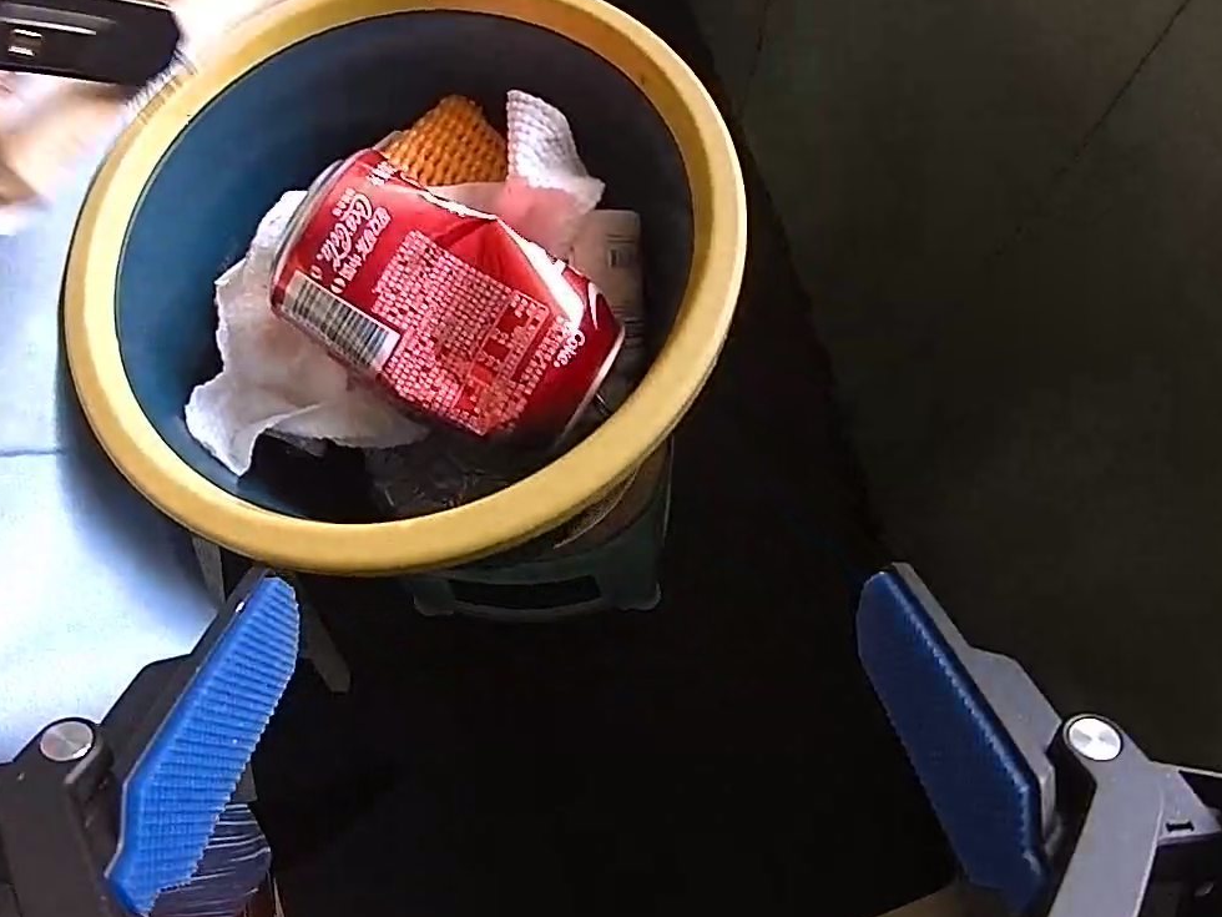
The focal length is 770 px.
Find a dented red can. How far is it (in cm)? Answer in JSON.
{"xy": [488, 336], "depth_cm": 23.9}
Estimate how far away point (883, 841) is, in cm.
67.2
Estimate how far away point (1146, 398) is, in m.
0.31
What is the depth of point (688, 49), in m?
1.00
